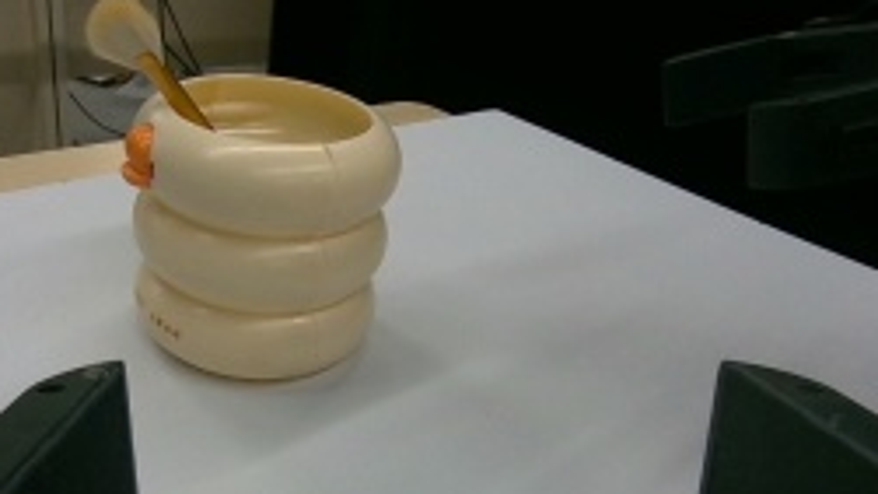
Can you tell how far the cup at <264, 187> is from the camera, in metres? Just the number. 0.254
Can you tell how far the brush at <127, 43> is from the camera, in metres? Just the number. 0.260
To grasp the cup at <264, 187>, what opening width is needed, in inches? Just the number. 3.7
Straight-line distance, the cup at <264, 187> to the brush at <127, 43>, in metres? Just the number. 0.070
